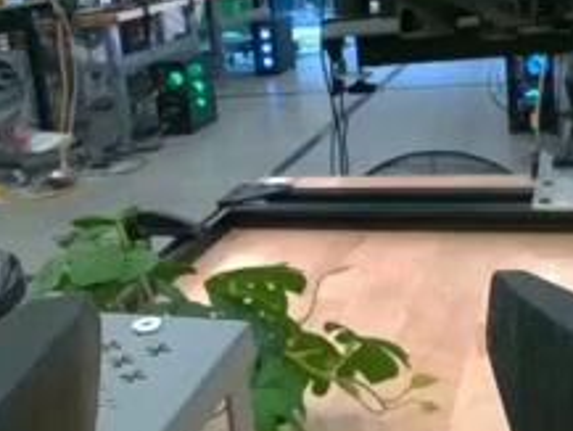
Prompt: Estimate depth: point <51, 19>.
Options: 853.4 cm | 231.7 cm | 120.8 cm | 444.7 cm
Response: 444.7 cm

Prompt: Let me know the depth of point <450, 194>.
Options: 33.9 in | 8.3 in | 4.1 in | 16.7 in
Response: 33.9 in

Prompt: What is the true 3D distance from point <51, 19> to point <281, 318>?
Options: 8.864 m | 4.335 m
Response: 4.335 m

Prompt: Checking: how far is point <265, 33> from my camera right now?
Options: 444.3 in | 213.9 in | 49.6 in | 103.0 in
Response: 213.9 in

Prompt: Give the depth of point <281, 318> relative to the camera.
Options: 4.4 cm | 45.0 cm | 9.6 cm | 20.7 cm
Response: 45.0 cm

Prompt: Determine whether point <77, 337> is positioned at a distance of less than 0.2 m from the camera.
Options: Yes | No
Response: Yes

